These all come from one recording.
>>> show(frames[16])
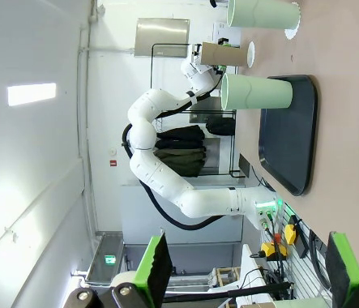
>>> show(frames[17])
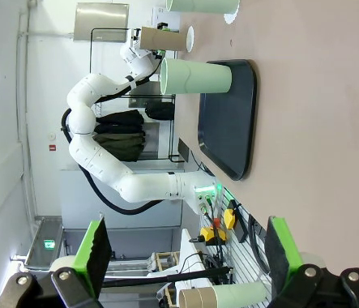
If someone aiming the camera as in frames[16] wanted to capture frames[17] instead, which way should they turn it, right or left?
right
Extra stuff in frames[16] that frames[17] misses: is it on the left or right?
left
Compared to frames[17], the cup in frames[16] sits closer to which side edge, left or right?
right
